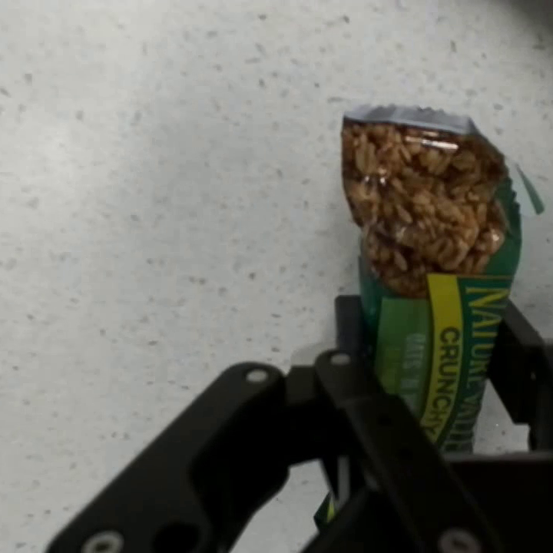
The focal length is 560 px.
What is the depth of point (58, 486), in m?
0.21
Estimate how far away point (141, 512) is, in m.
0.08
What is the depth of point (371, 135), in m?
0.13
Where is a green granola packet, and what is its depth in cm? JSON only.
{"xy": [435, 197], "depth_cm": 13.2}
